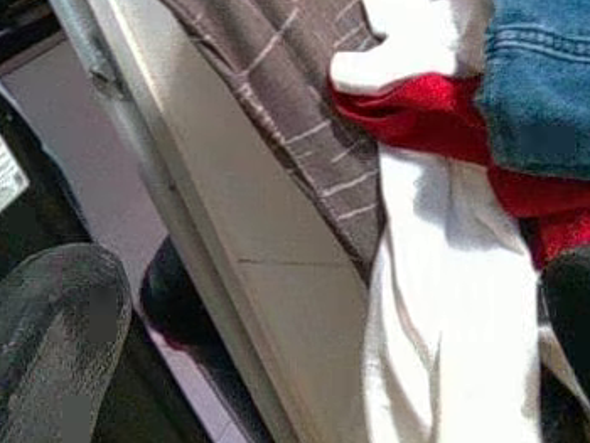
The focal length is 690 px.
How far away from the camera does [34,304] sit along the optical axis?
7.6 centimetres

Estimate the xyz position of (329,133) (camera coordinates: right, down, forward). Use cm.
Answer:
(1.4, -3.6, 27.9)

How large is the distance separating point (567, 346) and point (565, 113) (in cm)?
13.3

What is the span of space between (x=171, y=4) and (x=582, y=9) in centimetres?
14.9

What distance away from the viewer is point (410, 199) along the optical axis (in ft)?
0.888

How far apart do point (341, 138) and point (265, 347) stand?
0.426m

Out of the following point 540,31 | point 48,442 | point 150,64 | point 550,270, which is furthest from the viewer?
point 150,64

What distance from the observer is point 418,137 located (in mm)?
267

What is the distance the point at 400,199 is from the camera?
27.1 cm

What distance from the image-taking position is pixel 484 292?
0.841 feet

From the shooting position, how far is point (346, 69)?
0.266m

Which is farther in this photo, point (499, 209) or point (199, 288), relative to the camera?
point (199, 288)

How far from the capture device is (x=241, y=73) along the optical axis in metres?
0.270

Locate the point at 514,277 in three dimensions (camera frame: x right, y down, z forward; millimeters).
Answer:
(81, 20, 254)

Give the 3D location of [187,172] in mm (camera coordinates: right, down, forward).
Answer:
(-85, -39, 544)

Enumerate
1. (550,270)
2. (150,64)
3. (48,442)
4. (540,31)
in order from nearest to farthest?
(48,442)
(550,270)
(540,31)
(150,64)

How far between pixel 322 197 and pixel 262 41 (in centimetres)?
6.8

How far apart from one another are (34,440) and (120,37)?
42.8 cm

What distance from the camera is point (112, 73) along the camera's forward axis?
1.654 ft

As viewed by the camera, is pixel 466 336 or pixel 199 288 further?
pixel 199 288

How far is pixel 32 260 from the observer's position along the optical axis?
94 millimetres

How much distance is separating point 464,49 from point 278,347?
1.520 feet
